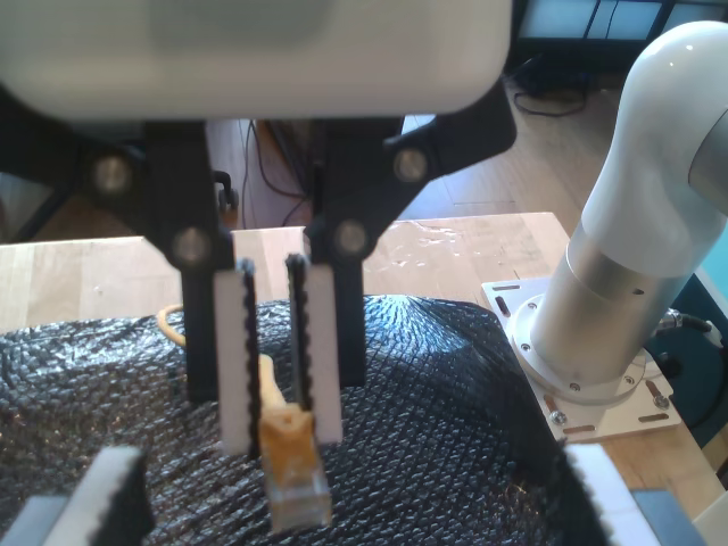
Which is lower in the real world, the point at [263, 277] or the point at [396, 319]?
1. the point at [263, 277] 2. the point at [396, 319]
1. the point at [263, 277]
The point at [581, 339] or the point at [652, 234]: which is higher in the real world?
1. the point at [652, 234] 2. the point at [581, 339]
1. the point at [652, 234]
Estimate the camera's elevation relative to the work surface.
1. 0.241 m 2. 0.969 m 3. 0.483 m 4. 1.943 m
3. 0.483 m
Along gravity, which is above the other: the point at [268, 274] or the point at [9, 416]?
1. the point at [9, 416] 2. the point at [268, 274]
1. the point at [9, 416]
